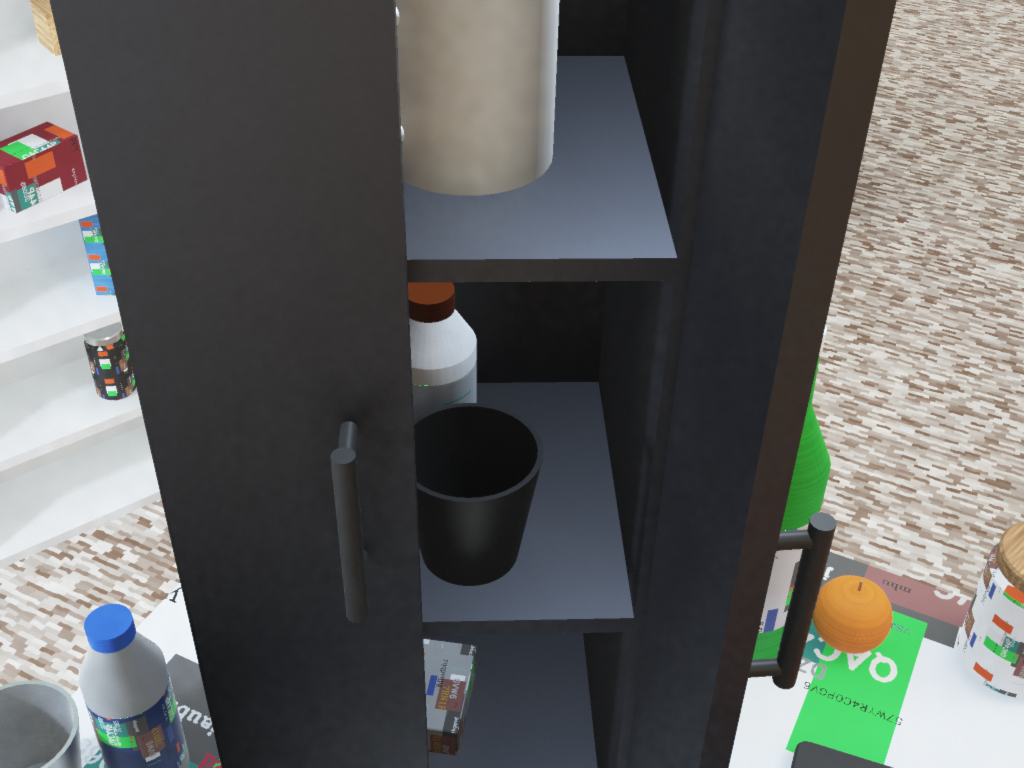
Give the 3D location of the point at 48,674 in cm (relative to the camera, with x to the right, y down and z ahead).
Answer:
(-69.2, 43.4, 182.9)

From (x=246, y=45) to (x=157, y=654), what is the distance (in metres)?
0.494

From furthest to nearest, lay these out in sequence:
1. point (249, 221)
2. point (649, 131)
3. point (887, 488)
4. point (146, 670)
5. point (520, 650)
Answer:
point (887, 488)
point (520, 650)
point (146, 670)
point (649, 131)
point (249, 221)

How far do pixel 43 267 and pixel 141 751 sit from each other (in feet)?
4.314

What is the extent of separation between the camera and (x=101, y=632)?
77.3 cm

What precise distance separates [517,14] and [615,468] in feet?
1.037

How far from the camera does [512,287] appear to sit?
0.785 m

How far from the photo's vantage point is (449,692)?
884mm

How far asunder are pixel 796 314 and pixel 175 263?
9.99 inches

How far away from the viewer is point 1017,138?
10.613ft

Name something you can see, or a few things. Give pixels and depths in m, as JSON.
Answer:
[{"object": "bottle", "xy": [129, 694], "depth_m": 0.789}, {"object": "mug", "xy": [476, 92], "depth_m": 0.534}]

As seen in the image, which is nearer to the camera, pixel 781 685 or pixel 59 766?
pixel 781 685

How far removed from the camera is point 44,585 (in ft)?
6.447

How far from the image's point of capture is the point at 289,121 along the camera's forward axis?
464 millimetres

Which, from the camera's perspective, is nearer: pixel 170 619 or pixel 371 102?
pixel 371 102

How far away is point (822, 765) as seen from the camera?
2.868 ft

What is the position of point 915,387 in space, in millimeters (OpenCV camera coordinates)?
(792, 7, 2402)

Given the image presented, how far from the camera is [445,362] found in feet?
2.324
